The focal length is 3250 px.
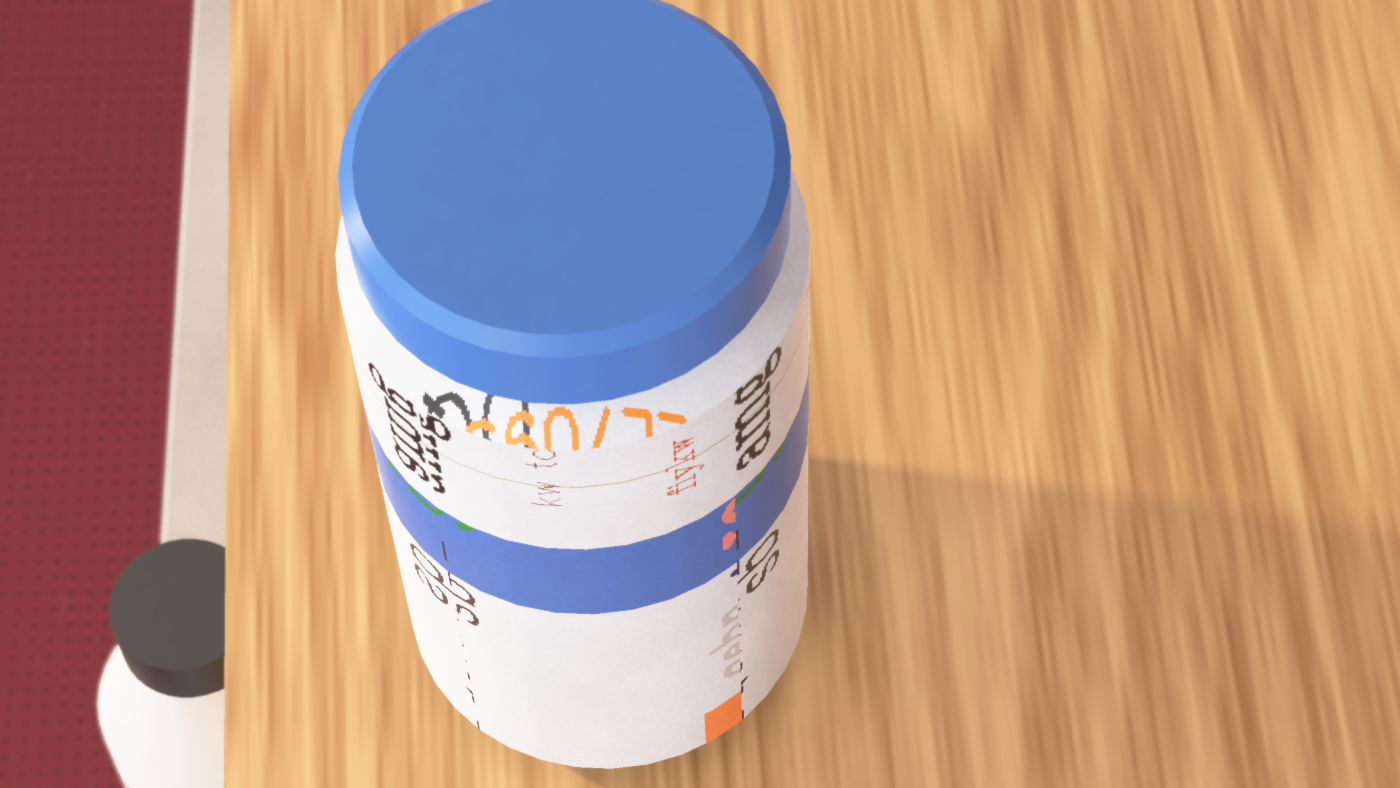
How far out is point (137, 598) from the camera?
0.66 meters

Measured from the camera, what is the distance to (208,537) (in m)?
0.82

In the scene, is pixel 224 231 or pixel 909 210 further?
pixel 224 231

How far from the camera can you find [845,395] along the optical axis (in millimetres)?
525

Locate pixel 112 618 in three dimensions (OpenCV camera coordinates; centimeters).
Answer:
(-11.9, 4.5, 65.8)

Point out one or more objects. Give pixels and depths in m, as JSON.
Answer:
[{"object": "jar", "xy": [585, 369], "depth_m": 0.393}]

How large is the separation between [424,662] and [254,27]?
0.13 m

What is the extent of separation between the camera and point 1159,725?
494 mm

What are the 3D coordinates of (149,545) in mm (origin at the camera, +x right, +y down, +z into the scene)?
(-313, 86, 1848)

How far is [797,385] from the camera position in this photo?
16.95 inches

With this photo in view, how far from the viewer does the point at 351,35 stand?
56.5 centimetres

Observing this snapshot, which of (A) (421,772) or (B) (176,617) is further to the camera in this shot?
(B) (176,617)

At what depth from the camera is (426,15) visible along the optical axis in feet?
1.86

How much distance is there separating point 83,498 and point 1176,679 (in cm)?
143.2

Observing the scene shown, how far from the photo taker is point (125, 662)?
2.187 ft

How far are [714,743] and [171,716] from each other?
0.683ft
